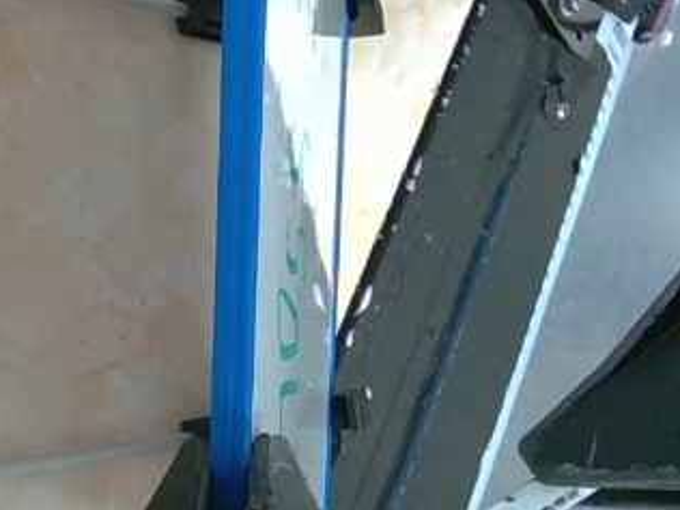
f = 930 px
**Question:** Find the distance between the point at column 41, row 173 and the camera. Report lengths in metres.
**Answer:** 0.277m

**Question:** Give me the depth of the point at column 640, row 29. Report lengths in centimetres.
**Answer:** 57.9cm

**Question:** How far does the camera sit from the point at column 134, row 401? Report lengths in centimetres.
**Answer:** 30.1cm

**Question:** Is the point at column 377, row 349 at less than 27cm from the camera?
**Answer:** no

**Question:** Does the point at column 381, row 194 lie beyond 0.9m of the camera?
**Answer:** no

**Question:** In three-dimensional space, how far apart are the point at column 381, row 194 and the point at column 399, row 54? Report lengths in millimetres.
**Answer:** 61mm

